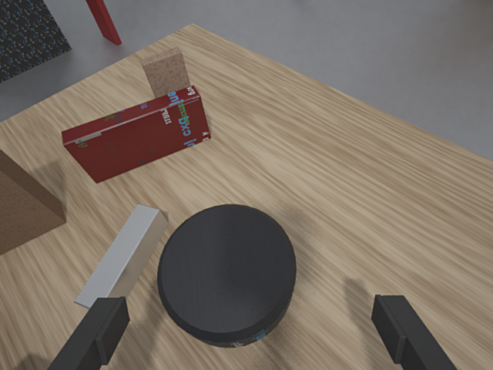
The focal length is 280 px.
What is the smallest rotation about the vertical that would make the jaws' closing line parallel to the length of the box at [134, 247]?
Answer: 70°
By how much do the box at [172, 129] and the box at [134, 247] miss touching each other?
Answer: 5.8 centimetres
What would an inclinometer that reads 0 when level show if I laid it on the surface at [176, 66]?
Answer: 90°
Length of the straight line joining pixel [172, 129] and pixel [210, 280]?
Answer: 14.2 centimetres
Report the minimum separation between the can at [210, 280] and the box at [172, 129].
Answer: 9.2 centimetres
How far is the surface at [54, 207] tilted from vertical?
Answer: 0°
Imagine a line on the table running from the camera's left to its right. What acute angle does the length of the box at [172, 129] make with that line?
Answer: 26°
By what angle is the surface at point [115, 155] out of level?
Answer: 90°
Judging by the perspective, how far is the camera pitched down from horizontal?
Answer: 54°
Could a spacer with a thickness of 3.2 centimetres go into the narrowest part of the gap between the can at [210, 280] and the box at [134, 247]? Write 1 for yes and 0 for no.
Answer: 0
